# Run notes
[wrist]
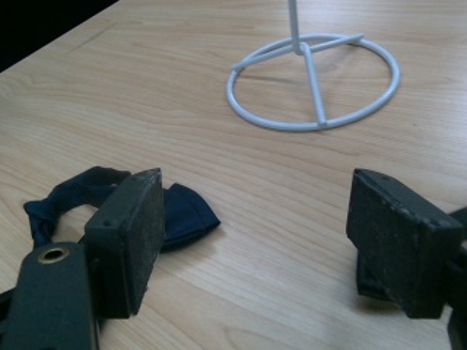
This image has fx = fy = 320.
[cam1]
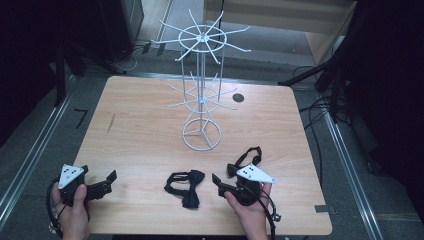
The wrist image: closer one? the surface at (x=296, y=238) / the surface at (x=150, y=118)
surface at (x=296, y=238)
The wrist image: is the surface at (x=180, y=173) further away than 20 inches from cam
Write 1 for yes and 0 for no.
0
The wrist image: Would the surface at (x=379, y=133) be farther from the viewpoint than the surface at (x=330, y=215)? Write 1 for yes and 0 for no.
1
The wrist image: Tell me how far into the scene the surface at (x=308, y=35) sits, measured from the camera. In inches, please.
11.9
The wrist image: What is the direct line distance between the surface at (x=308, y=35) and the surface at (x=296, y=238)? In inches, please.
8.6
